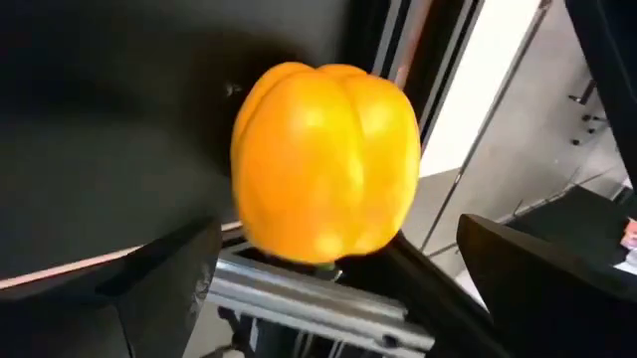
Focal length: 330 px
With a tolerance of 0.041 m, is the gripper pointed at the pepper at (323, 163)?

yep

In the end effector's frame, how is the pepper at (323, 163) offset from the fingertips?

left: 0.009 m, up: 0.021 m and forward: 0.013 m

